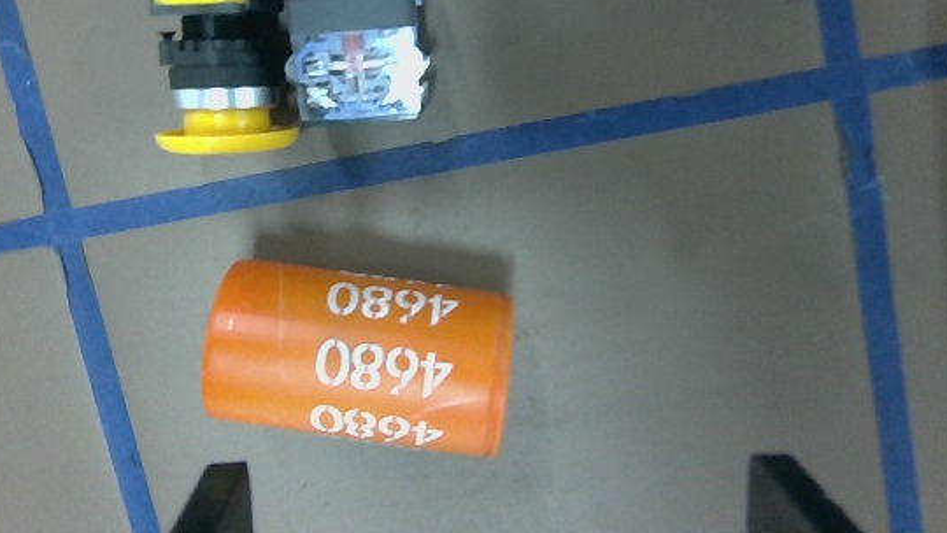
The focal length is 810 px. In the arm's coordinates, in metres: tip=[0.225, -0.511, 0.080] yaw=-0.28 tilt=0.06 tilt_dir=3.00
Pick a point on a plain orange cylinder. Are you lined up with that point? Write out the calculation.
Plain orange cylinder: at (372, 358)
Going straight down, the gripper lands at: (490, 384)
Gap right in the image ~ -0.030 m
Gap up in the image ~ 0.007 m
Image right, in the arm's axes = (cos(yaw), sin(yaw)) = (cos(-0.28), sin(-0.28)) = (0.961, -0.276)
Image up, in the arm's axes = (-sin(yaw), cos(yaw)) = (0.276, 0.961)
Move = gap right * image right + gap up * image up = -0.030 * (0.961, -0.276) + 0.007 * (0.276, 0.961) = (-0.027, 0.015) m
Goal = tip + move = (0.225, -0.511) + (-0.027, 0.015) = (0.198, -0.496) m
Distance to move = sqrt((-0.027)**2 + 0.015**2) = 0.031 m
Lined up (within 0.02 m)? 0.031 >= 0.02, so no
